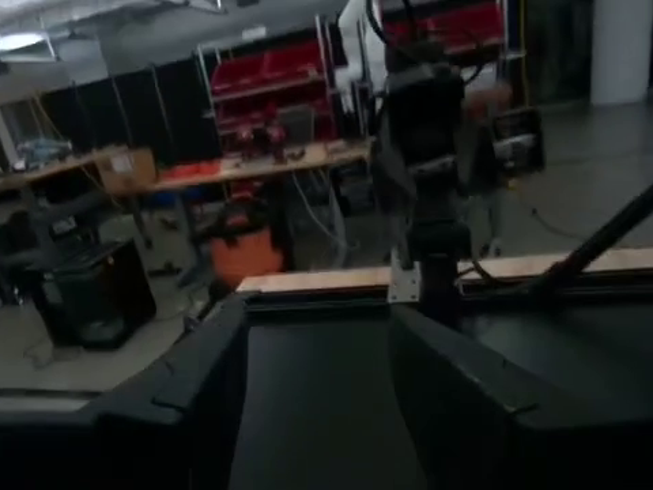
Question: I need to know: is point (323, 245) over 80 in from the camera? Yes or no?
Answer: Yes.

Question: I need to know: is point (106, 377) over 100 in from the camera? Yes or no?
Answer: No.

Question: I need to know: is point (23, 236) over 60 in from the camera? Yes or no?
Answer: Yes.

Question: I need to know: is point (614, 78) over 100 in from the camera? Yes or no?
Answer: Yes.

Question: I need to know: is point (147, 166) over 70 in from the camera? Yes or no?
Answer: Yes.

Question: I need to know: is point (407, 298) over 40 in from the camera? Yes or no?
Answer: No.

